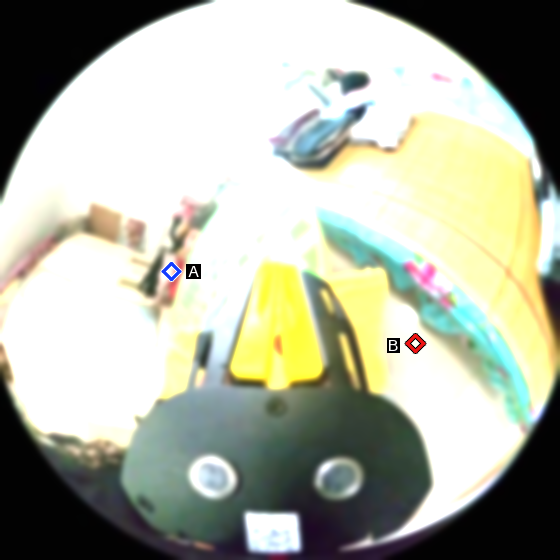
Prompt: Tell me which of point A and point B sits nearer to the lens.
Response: point B

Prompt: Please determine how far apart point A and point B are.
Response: 233.2 cm

